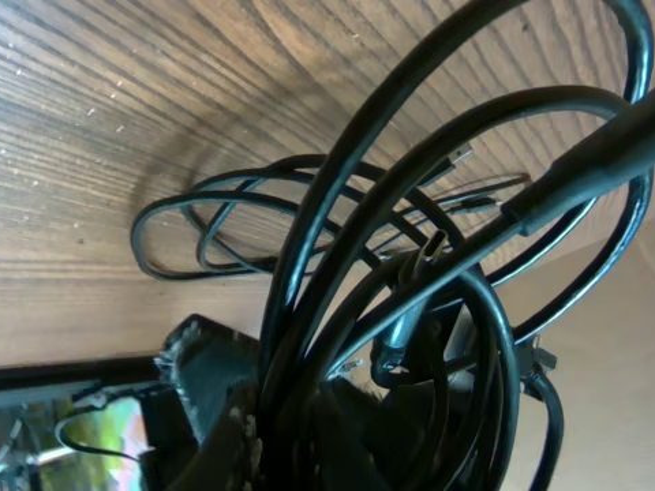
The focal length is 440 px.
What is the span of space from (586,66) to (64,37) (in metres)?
0.23

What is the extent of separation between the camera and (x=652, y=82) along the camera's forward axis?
27.1 cm

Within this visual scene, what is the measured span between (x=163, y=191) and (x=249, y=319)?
0.968 ft

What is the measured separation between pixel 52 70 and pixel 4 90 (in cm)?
1.6

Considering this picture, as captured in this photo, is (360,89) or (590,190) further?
(360,89)

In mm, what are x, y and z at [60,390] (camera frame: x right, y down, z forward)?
(-253, 138, 398)

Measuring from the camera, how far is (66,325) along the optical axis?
30.8cm

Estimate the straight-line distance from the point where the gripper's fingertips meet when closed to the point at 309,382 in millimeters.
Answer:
13

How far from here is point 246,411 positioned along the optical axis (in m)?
0.08

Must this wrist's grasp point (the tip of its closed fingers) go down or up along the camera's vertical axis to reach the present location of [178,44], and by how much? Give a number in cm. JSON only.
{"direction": "up", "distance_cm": 9.4}

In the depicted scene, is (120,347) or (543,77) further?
(120,347)

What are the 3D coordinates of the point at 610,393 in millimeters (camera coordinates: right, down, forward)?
(458, 241, 752)

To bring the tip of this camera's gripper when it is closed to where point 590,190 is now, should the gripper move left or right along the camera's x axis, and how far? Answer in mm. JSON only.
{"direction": "right", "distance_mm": 51}

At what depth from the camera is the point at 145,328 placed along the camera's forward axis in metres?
0.38

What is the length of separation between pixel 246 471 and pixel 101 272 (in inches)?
8.67

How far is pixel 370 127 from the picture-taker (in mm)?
84

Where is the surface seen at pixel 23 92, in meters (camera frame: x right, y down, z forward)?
(-0.090, -0.045, 0.123)

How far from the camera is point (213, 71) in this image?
0.472 feet

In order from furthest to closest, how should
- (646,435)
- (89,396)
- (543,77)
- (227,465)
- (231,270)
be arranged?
(646,435) > (89,396) > (231,270) > (543,77) > (227,465)

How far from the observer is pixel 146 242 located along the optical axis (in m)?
0.23

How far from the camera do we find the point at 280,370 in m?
0.09

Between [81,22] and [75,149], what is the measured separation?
0.05m

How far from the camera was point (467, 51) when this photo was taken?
182 mm

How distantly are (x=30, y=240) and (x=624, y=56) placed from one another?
0.30 metres

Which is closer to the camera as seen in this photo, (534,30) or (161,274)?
(534,30)

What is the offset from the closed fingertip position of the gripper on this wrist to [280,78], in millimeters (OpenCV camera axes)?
(-8, -94, 63)

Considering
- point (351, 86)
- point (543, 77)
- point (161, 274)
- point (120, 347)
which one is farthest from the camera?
point (120, 347)
